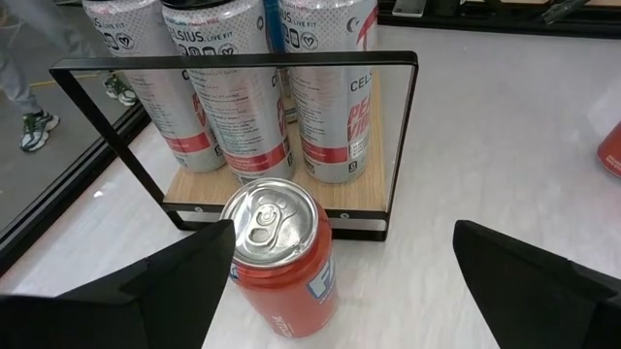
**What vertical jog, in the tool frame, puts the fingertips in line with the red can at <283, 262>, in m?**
down 0.03 m

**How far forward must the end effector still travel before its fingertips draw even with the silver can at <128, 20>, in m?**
~0.11 m

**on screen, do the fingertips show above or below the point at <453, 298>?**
above

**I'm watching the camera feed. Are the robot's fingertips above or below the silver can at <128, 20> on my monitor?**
below

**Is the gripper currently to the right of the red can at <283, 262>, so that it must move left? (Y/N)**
Y

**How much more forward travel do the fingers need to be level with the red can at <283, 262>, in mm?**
~31 mm

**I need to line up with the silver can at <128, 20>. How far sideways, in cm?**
left 12 cm

